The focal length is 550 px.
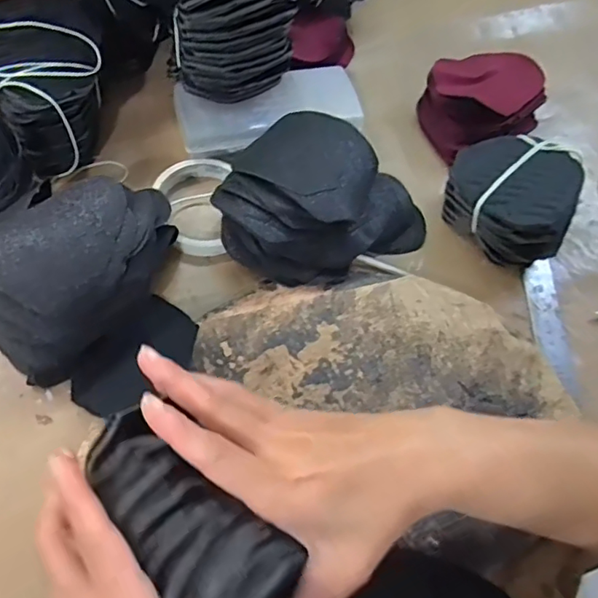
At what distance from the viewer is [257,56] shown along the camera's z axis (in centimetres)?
43.6

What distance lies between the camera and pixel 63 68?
41.9 centimetres

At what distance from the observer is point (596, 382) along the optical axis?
450 millimetres

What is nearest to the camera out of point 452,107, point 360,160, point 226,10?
point 226,10

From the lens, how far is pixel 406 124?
21.44 inches

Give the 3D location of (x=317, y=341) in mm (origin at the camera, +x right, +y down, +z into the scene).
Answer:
(12, 32, 418)

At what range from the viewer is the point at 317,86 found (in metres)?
0.489

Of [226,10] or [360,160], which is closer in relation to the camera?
[226,10]

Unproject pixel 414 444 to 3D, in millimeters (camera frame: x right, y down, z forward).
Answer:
(58, 75, 296)

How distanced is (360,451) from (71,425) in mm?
210

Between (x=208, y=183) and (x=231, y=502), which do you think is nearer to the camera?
(x=231, y=502)

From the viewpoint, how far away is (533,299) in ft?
1.580

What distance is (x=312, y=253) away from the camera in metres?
0.422

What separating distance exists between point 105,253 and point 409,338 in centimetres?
23.3

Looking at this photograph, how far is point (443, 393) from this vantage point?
416mm

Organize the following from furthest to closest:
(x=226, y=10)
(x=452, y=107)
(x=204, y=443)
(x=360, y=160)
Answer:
(x=452, y=107) → (x=360, y=160) → (x=226, y=10) → (x=204, y=443)

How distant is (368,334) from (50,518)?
0.832 ft

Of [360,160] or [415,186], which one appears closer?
[360,160]

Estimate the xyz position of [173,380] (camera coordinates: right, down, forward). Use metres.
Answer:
(-0.066, 0.042, 0.284)

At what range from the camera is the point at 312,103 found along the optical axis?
0.481 m

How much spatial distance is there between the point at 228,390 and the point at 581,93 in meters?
0.525

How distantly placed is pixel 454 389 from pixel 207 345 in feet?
0.600

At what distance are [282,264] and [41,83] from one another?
232 mm
